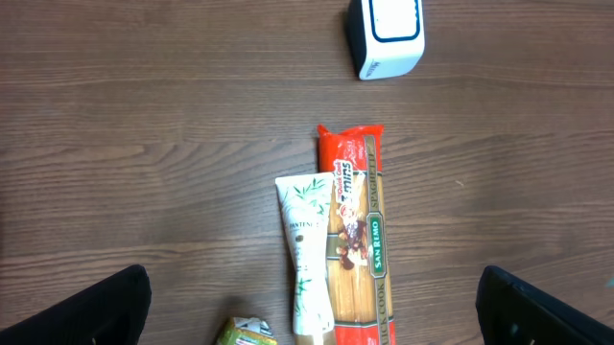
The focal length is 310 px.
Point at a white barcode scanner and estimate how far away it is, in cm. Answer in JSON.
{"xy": [385, 28], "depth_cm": 41.3}
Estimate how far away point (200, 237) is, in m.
0.382
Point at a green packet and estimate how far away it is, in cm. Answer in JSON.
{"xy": [246, 331], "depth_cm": 33.4}
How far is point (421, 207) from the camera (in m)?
0.448
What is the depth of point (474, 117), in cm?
49.8
